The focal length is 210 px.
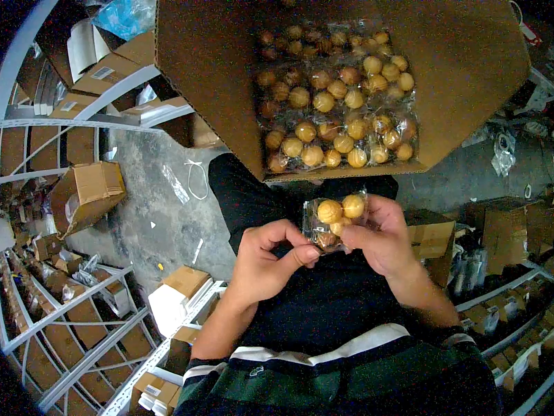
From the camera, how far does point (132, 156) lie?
1169 mm

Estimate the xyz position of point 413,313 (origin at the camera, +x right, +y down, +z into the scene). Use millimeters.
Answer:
(206, 165, 248)

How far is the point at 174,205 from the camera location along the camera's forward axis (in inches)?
45.50

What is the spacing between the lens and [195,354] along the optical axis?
298 millimetres

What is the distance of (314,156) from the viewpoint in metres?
0.23

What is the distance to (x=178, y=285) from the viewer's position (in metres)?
1.06

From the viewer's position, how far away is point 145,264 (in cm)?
127.0

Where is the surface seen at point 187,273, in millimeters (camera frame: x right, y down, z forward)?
(-549, 396, 1173)

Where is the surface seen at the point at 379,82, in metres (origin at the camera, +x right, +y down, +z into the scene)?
(0.112, -0.141, 0.189)

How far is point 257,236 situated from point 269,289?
0.204ft

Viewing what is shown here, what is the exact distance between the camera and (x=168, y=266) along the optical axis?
4.076 ft

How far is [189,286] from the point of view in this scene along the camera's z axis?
3.418 feet

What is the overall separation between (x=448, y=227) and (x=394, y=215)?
0.74 m

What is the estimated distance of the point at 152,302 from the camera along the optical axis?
2.854 feet

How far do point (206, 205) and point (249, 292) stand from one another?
96.7 centimetres
